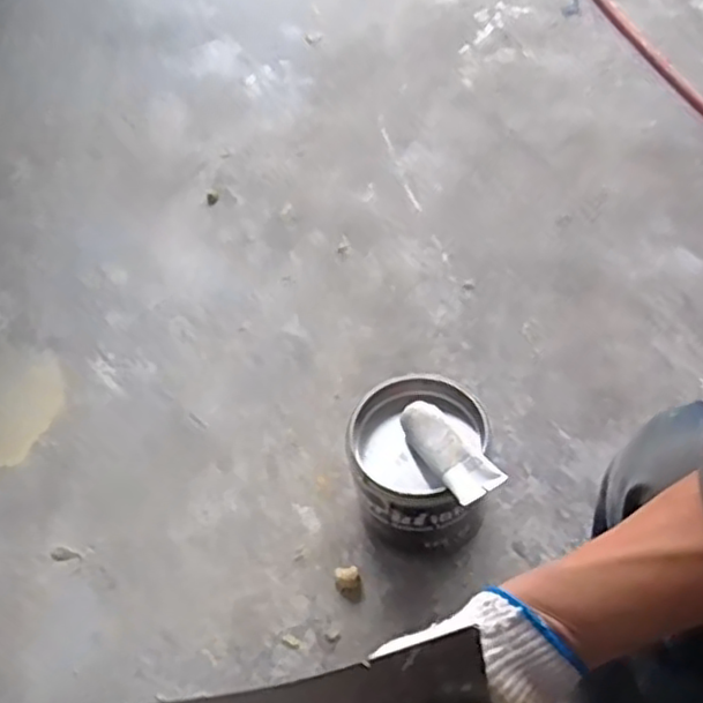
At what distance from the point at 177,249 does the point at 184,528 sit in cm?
44.2

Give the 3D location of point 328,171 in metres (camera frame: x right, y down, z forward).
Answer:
(-0.030, -0.271, 1.276)

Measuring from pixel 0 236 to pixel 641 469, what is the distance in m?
1.095

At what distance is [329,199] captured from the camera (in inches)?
49.07

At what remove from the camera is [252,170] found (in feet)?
4.237

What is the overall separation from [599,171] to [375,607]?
0.757m

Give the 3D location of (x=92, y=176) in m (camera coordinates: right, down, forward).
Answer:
(-0.392, -0.263, 1.333)

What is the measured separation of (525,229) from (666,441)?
78.8cm

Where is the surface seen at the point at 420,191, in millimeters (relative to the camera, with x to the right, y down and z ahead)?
(108, -238, 1237)

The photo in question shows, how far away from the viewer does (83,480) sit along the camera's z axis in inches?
39.74

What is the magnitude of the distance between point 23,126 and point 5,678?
0.898 metres

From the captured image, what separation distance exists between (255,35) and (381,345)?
0.672 metres

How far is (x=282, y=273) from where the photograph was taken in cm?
117.5

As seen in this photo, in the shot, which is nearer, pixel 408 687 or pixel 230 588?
pixel 408 687

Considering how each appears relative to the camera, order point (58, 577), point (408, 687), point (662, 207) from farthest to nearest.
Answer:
point (662, 207), point (58, 577), point (408, 687)

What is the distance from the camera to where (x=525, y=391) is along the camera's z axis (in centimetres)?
102.7

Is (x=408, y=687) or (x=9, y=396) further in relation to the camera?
(x=9, y=396)

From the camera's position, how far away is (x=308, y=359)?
1.088 meters

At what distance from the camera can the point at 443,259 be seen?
116.2cm

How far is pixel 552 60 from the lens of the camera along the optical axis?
1392mm

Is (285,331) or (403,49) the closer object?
(285,331)

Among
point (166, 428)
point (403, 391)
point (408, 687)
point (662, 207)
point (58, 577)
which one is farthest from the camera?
point (662, 207)

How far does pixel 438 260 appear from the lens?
116.2 centimetres
